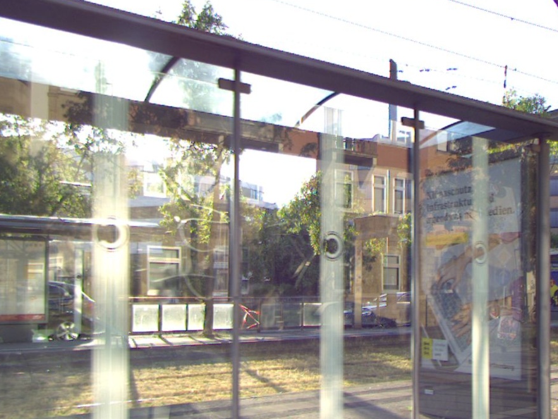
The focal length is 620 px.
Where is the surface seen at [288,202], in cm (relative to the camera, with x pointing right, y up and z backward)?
(53, 30, -3153)

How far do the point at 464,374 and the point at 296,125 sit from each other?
8.23ft

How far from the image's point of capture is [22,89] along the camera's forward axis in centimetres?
429

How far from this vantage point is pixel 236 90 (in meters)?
3.52

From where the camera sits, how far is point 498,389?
4.90 metres

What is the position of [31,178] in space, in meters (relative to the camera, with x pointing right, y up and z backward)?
(-9.40, 1.06, -24.64)

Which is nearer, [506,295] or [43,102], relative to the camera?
[43,102]

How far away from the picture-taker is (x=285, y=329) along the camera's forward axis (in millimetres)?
16493

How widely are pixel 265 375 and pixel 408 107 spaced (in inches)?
261

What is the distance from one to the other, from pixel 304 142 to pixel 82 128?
2720 mm

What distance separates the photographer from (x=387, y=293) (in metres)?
19.3

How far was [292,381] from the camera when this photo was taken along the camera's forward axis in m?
9.30

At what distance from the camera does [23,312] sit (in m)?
14.2

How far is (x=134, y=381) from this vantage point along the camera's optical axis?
31.0 ft

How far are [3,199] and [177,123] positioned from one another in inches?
716

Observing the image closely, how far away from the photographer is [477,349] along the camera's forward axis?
4.32 metres

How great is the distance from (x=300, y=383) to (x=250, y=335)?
482 centimetres

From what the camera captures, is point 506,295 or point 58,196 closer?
point 506,295

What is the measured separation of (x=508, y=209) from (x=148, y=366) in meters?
7.74

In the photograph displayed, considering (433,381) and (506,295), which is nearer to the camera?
(506,295)

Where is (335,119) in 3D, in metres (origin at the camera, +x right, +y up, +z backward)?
(0.35, 0.52, -3.81)

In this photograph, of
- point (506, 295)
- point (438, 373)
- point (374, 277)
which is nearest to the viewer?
point (506, 295)

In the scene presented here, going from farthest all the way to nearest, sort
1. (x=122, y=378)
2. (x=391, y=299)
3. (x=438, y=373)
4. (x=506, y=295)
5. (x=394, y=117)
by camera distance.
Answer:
(x=391, y=299), (x=122, y=378), (x=438, y=373), (x=506, y=295), (x=394, y=117)
